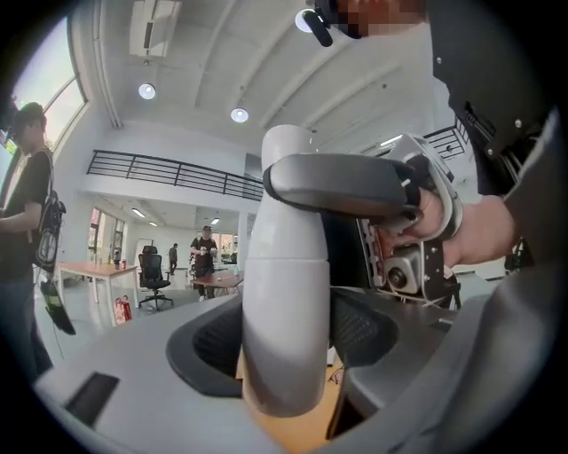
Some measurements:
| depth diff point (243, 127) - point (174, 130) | 1.94 meters. |
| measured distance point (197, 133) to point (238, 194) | 3.76 meters. |
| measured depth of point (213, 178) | 5.57 meters. |
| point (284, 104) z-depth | 5.46 meters. |
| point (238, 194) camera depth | 6.35 meters. |
